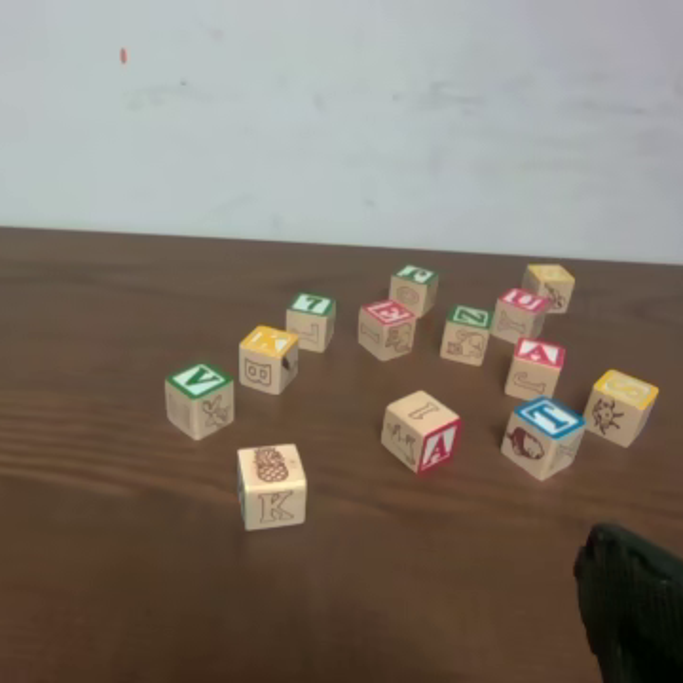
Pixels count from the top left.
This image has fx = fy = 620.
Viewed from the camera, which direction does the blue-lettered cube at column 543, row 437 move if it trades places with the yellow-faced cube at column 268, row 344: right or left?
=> Left.
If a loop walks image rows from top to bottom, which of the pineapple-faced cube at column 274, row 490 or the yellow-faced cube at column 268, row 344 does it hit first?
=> The yellow-faced cube.
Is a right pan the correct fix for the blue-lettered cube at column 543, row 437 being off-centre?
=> Yes.
